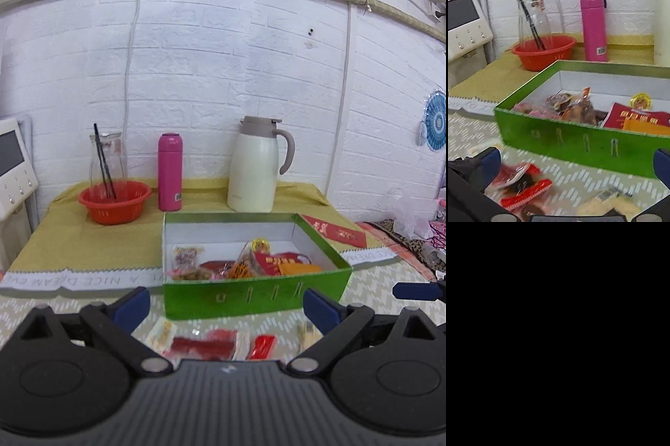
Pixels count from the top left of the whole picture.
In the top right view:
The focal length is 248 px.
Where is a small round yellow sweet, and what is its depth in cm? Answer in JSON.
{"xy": [639, 101], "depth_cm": 42.7}
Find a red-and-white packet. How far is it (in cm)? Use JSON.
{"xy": [524, 191], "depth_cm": 27.2}
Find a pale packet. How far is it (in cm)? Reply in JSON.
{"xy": [610, 204], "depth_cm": 24.0}
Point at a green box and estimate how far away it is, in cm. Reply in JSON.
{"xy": [594, 141], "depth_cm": 29.1}
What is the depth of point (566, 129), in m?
0.30
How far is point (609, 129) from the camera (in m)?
0.28
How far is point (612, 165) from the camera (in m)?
0.30
